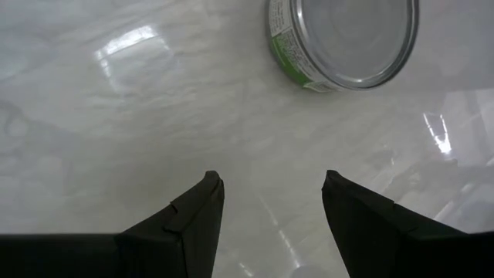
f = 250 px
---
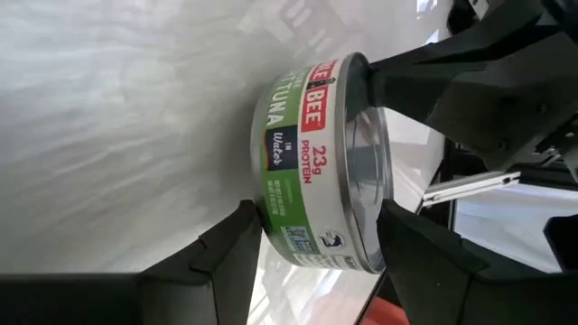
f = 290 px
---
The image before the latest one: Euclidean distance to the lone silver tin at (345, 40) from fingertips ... 3.5 inches.
